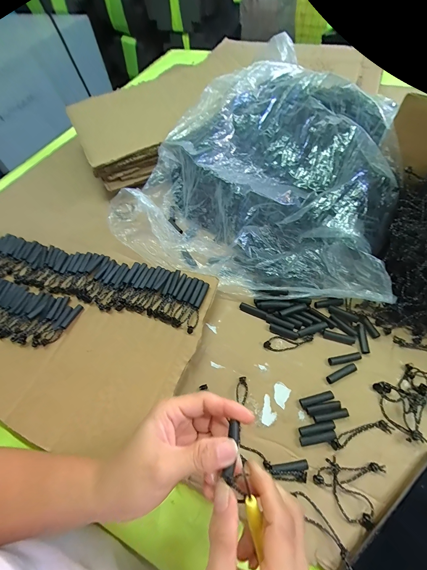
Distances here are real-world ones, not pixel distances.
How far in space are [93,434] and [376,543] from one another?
0.927 feet

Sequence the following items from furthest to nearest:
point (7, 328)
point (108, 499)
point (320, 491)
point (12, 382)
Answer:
point (7, 328)
point (12, 382)
point (320, 491)
point (108, 499)

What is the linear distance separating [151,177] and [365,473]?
49.6cm

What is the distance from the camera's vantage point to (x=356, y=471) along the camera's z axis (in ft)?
0.84

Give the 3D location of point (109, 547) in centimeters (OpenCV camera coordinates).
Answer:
(-10.3, 26.0, 25.5)

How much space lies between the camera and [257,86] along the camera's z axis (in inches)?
18.67

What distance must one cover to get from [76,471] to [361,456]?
0.27 meters

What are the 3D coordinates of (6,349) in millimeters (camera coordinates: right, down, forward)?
(-278, 87, 347)

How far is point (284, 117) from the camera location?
433 millimetres

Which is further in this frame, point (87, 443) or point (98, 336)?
point (98, 336)

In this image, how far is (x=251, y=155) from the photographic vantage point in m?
0.42

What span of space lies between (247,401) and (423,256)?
0.27 meters

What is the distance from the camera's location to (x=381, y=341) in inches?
12.68

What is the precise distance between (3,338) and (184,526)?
324 millimetres

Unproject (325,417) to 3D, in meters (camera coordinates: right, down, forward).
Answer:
(0.122, 0.143, 0.278)

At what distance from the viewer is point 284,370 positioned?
0.31 meters

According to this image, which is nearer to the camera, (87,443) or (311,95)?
(87,443)

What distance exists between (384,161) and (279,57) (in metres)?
0.37

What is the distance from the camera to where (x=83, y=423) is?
0.28 metres

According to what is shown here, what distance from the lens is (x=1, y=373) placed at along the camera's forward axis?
1.085ft

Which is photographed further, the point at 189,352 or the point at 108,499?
the point at 189,352

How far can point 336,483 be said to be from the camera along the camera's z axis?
0.830 feet

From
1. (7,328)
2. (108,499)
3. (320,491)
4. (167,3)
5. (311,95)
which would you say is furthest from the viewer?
(167,3)
